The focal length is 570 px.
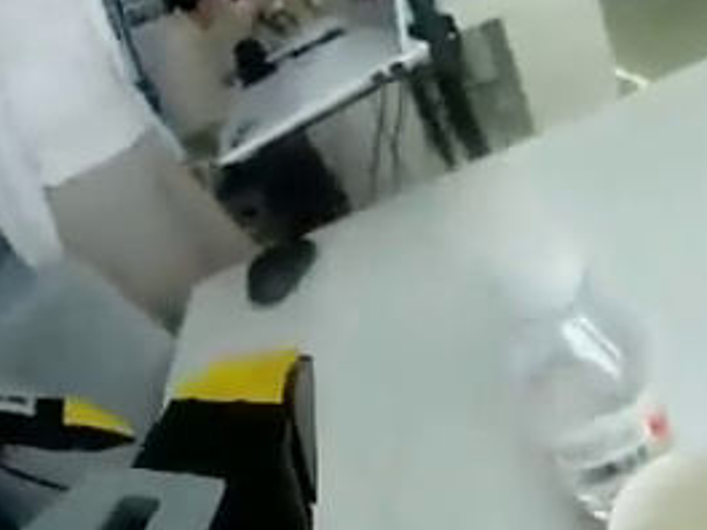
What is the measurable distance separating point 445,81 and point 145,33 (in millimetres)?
3923

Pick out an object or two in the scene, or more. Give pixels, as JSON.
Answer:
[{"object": "seated person", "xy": [204, 6]}]

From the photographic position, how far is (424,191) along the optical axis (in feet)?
2.18

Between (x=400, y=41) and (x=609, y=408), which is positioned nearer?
(x=609, y=408)

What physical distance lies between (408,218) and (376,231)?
0.130 feet

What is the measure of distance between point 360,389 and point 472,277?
0.14 meters

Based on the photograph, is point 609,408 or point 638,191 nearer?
point 609,408

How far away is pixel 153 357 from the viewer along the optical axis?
60.8cm

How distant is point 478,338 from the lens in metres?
0.42

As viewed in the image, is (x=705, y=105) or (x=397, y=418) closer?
(x=397, y=418)

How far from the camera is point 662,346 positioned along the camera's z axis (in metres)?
0.32

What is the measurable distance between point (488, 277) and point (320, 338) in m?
0.17

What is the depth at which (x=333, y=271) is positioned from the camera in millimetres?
607

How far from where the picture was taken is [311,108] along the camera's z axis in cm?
60.7

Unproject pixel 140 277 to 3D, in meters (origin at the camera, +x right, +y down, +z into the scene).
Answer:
(-0.307, 0.035, 0.768)

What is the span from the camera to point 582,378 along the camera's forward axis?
0.639ft

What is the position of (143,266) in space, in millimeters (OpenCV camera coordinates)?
(-307, 20, 781)

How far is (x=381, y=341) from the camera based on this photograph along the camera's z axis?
478 mm
